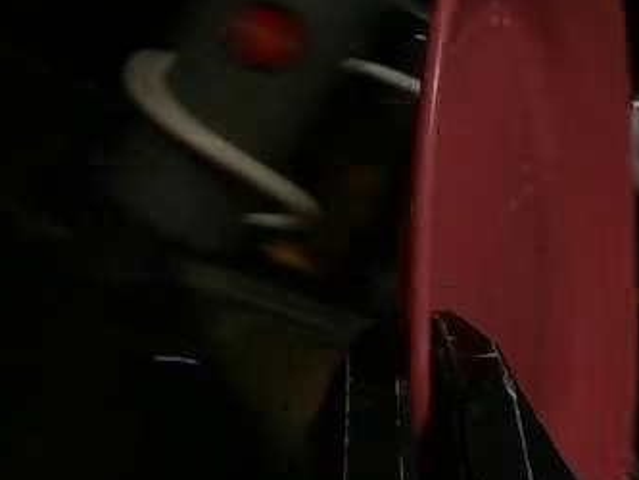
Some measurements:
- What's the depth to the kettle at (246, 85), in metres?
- ~0.540 m
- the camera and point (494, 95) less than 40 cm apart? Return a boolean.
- true
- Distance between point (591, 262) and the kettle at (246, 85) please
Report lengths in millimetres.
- ~353 mm
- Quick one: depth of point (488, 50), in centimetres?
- ~17.9 cm
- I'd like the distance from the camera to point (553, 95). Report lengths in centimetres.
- ~21.5 cm
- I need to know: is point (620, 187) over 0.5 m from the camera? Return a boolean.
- false
